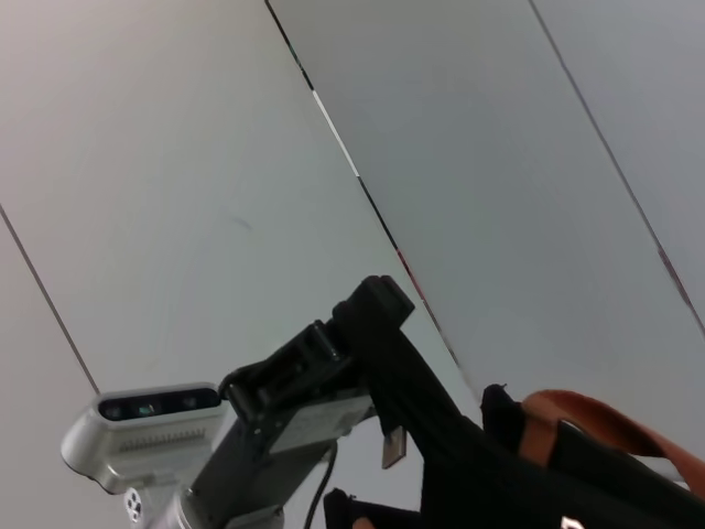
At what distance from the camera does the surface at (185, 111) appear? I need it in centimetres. The surface at (185, 111) sits about 83.0 centimetres away.
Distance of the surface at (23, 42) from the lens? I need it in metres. It's 0.787 metres away.
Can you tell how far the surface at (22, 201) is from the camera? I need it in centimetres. About 76.6 centimetres.
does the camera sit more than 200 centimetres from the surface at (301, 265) no
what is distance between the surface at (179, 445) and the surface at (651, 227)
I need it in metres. Looks like 0.381 metres.
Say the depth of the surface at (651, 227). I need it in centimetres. 51.9 centimetres from the camera.
